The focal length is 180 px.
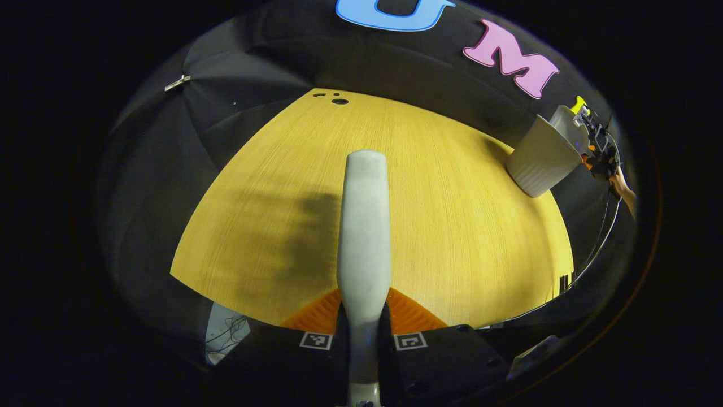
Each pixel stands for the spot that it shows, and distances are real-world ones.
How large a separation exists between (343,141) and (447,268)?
354mm

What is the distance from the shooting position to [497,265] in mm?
261

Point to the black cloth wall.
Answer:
(271, 62)

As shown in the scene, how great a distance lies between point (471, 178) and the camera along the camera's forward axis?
1.282 ft

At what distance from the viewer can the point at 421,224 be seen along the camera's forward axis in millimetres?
291

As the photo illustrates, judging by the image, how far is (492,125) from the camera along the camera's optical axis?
0.547 metres

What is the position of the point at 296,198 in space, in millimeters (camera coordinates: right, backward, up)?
(-103, -274, 14)

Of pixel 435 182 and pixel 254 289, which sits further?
pixel 435 182

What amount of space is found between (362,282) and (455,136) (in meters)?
0.616

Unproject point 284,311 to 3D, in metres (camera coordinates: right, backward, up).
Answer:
(-0.095, -0.175, -0.147)

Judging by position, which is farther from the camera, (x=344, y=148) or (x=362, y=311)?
(x=344, y=148)

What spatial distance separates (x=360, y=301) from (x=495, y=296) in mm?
300

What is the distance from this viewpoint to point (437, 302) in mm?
215

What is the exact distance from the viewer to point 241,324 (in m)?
0.502

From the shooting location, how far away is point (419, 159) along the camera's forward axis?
393 mm

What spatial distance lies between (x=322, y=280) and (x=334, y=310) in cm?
11.6

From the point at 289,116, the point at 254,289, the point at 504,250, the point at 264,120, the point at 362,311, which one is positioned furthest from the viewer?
the point at 264,120

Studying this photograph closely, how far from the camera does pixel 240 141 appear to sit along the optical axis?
55.5cm

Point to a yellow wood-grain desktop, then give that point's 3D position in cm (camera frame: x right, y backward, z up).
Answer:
[440, 215], at (14.7, -30.9, -1.7)
